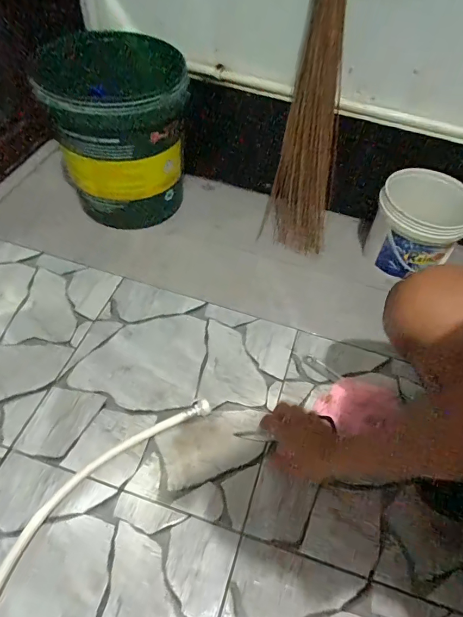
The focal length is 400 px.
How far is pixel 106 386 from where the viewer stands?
0.736m

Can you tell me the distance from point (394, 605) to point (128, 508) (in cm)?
41.7

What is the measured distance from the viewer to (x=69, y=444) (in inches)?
26.52

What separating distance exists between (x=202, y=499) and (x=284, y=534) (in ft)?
0.453

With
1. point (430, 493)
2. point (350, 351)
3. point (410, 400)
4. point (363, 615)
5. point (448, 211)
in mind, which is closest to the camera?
point (363, 615)

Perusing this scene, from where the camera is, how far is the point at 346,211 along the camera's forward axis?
40.15 inches

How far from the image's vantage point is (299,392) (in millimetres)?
754

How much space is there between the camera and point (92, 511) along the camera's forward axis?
615 mm

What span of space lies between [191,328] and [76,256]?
37.9cm

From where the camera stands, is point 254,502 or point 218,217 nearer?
point 254,502

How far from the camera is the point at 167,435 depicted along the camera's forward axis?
0.681 meters

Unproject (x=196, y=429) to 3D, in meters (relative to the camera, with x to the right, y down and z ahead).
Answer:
(-0.059, 0.211, 0.691)

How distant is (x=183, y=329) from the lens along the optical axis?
81.9 cm

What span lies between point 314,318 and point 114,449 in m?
0.604

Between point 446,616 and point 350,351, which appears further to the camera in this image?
point 350,351

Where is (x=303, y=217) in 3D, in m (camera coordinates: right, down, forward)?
(0.183, -0.229, 1.003)

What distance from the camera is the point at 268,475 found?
656 mm

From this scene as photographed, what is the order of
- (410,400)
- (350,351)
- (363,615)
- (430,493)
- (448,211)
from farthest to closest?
(448,211)
(350,351)
(410,400)
(430,493)
(363,615)

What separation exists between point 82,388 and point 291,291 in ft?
1.795

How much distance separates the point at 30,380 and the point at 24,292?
0.687 feet

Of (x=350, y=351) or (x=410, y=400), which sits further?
(x=350, y=351)

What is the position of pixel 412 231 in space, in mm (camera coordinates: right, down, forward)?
(375, -158, 810)

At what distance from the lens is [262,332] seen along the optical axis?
0.817 metres
